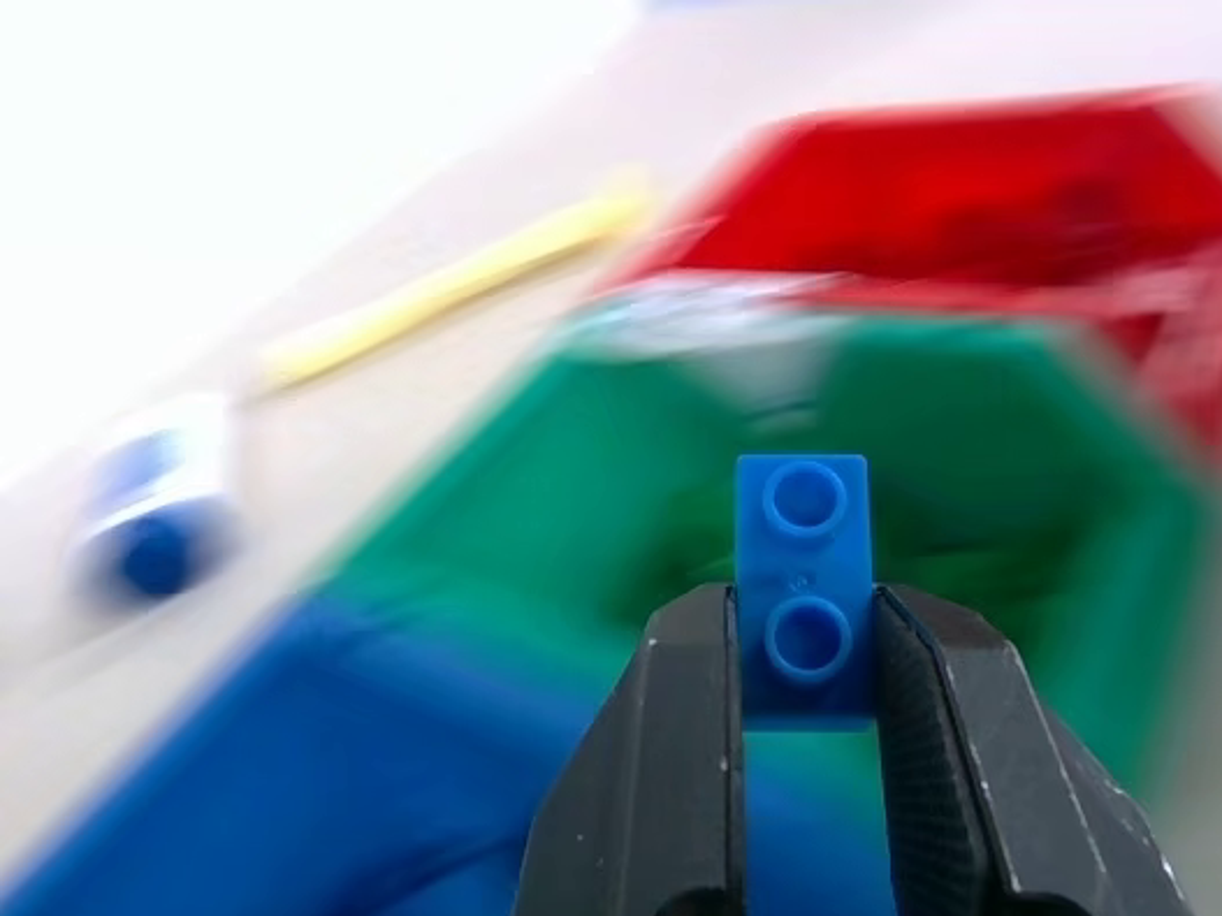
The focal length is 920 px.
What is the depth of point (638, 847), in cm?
6.1
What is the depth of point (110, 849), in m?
0.19
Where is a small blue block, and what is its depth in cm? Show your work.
Pixel: (805, 585)
Edges: (804, 455), (804, 727)
Size in the image = 727 - 455 = 272 px
Real size ≈ 2.9 cm
Distance = focal length × real size / size in the image = 920 × 2.9 / 272 = 9.8 cm
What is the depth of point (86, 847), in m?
0.18
